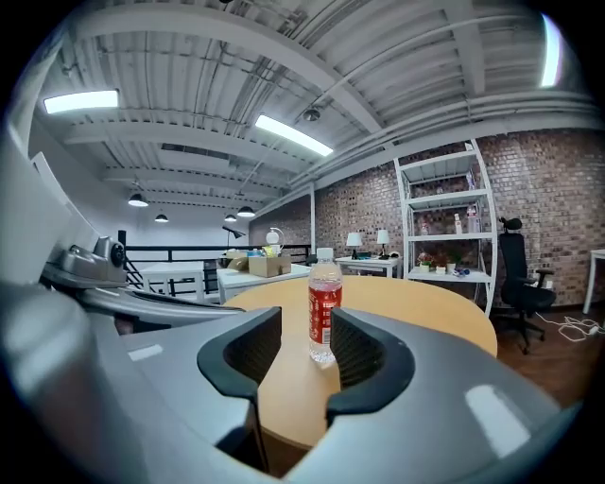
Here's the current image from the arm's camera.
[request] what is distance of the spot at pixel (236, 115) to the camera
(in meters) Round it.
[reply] 1.69 meters.
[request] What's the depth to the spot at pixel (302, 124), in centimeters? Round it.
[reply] 203 centimeters.
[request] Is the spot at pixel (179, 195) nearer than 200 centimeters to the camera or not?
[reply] No.
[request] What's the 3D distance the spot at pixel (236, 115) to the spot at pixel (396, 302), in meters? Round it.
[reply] 2.92 meters.
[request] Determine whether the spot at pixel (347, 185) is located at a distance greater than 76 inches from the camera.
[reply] Yes.
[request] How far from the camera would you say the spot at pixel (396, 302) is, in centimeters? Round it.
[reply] 49 centimeters.
